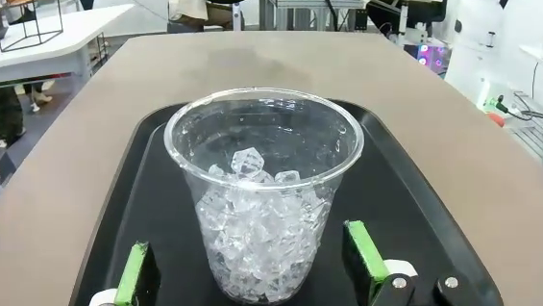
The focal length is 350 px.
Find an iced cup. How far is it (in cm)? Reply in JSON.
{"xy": [263, 186], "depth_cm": 13.4}
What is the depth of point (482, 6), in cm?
55.5
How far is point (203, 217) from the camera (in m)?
0.166
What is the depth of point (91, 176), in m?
0.308
